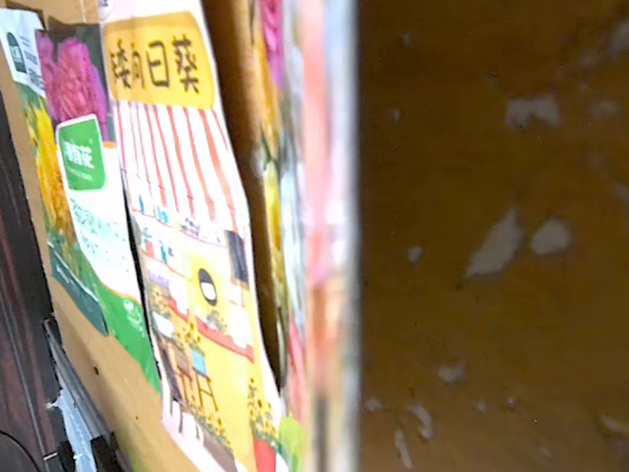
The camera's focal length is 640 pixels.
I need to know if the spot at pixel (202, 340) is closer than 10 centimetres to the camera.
no

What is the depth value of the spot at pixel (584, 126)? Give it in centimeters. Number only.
8

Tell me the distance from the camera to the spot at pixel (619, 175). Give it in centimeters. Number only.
7

